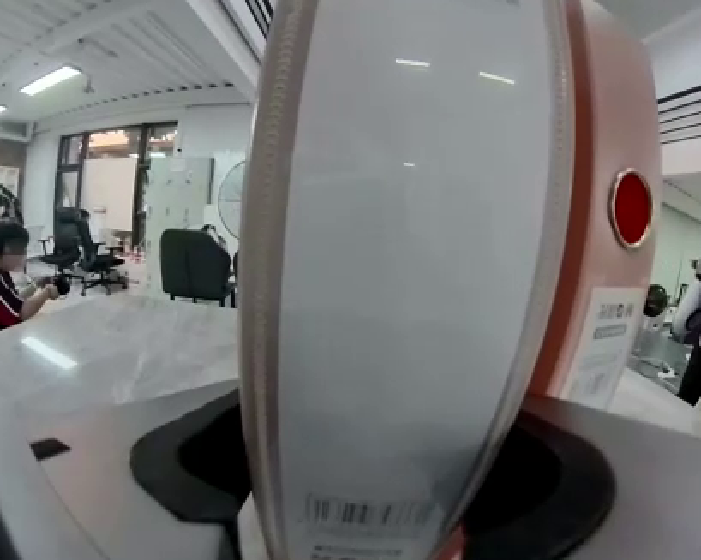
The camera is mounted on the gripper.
Question: Camera distance of the surface at (239, 134), in m?
Answer: Maybe 2.93 meters.

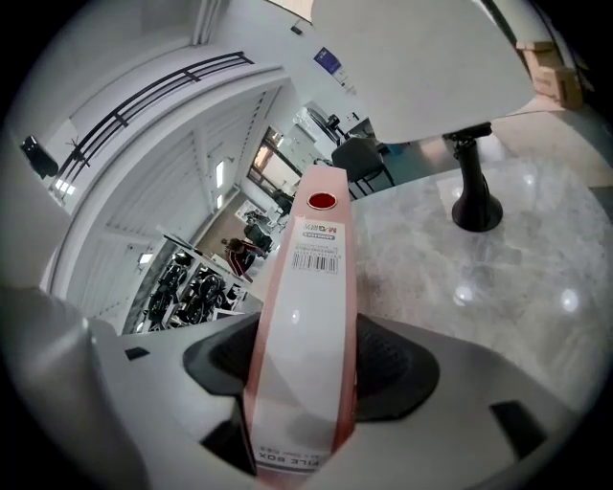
Question: Camera distance of the surface at (297, 151), in m?
Answer: Maybe 3.02 meters.

